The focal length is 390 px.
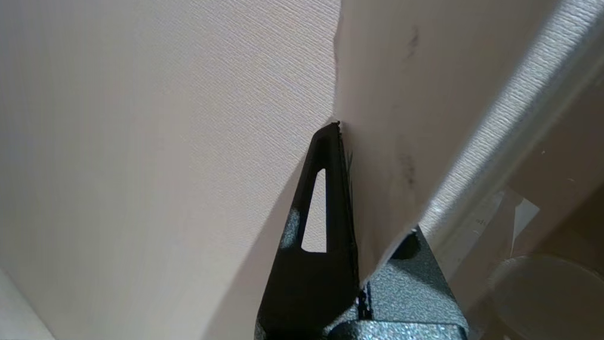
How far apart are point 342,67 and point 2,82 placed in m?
0.443

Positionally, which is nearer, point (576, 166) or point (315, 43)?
point (576, 166)

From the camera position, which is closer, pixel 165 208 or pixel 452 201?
pixel 452 201

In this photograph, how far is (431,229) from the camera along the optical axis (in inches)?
5.72

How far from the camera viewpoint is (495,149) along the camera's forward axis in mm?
118

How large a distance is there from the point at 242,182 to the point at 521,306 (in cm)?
14.3

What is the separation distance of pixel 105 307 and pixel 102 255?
0.375ft

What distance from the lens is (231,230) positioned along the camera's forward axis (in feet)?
0.794

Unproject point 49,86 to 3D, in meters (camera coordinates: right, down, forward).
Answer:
(-0.223, -0.074, 0.338)

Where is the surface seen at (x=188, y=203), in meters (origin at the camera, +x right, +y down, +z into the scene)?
(-0.077, 0.022, 0.262)

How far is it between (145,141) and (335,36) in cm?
17.5

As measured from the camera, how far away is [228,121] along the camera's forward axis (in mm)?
203

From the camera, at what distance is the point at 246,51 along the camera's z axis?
0.176 meters

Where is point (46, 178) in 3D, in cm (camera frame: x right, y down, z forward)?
(-29.5, 1.0, 44.6)

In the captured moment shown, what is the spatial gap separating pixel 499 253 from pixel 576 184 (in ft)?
0.115

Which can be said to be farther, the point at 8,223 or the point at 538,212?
the point at 8,223

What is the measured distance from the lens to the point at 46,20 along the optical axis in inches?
11.49

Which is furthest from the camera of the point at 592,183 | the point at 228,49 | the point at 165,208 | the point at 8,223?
the point at 8,223

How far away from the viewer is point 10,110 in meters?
0.433

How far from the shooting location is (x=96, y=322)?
1.824 feet

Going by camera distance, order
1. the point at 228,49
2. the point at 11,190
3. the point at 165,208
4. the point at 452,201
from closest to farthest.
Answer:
the point at 452,201
the point at 228,49
the point at 165,208
the point at 11,190

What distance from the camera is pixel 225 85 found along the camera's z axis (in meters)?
0.194

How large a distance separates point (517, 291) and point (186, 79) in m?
0.184
